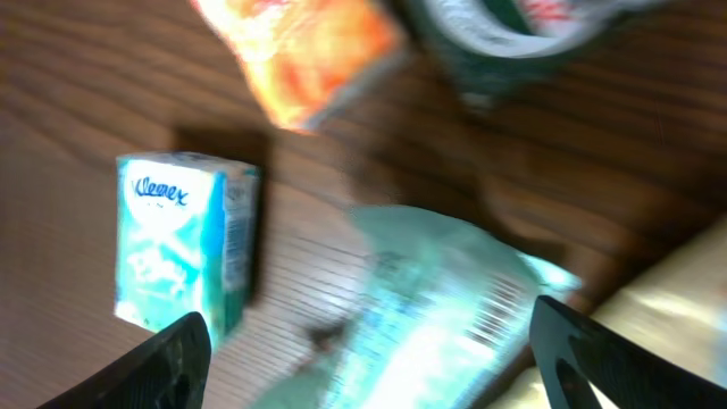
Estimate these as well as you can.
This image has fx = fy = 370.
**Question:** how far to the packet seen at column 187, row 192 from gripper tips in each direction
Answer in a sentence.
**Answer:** From the current fingertip position, the packet seen at column 187, row 192 is reached by moving 6.5 cm left, 1.7 cm up and 5.5 cm forward.

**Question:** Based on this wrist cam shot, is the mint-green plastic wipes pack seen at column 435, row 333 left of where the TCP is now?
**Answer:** No.

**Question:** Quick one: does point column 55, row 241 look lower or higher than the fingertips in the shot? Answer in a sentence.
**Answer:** In the shot, point column 55, row 241 appears higher than the fingertips.

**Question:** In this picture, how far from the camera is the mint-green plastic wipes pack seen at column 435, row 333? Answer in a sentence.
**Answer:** Along the camera's viewing axis, the mint-green plastic wipes pack seen at column 435, row 333 is 11.8 cm out.

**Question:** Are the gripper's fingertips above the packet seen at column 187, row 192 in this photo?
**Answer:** No.

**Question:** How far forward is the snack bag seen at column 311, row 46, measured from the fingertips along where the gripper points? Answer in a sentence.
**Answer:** In the pointing direction, the distance still to close between the jaws and the snack bag seen at column 311, row 46 is 5.6 cm.

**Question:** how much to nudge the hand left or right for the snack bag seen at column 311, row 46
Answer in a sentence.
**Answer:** The side-to-side move that centers the gripper on the snack bag seen at column 311, row 46 is 1.6 cm left.

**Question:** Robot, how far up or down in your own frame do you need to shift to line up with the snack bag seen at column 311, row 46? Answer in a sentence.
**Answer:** In the gripper frame, the vertical correction needed to align with the snack bag seen at column 311, row 46 is 6.8 cm up.

